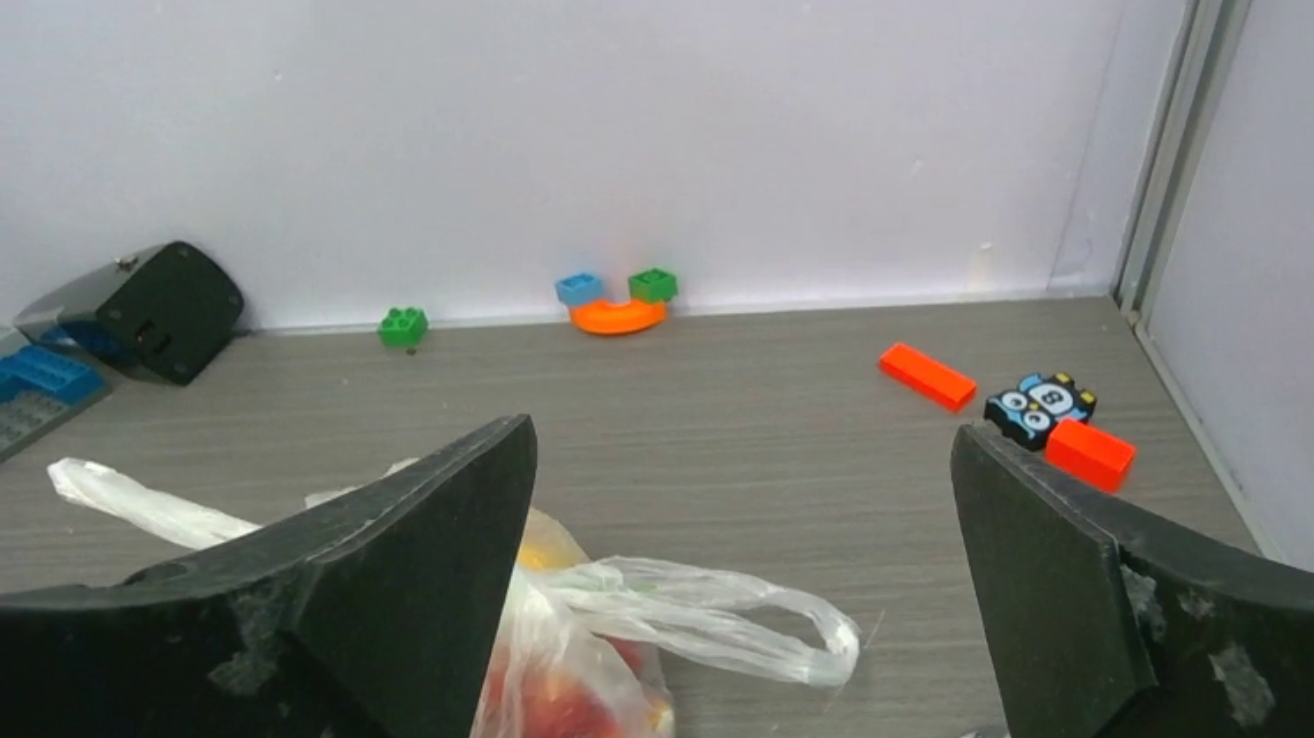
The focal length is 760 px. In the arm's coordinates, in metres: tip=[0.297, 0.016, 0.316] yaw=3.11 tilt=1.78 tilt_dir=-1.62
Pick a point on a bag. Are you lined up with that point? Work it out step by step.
Bag: pixel (573, 707)
Where the gripper would land if it went straight down: below the picture
Error right in the picture ≈ -0.099 m
Error up in the picture ≈ 0.062 m
Picture right, in the arm's axes = (cos(yaw), sin(yaw)) = (cos(3.11), sin(3.11)) = (-1.000, 0.032)
Picture up, in the arm's axes = (-sin(yaw), cos(yaw)) = (-0.032, -1.000)
Move = error right * picture right + error up * picture up = -0.099 * (-1.000, 0.032) + 0.062 * (-0.032, -1.000) = (0.097, -0.065) m
Goal = tip + move = (0.297, 0.016) + (0.097, -0.065) = (0.394, -0.049) m
Distance to move = sqrt(0.097^2 + (-0.065)^2) = 0.117 m
Lined up (within 0.02 m)? 0.117 >= 0.02, so no
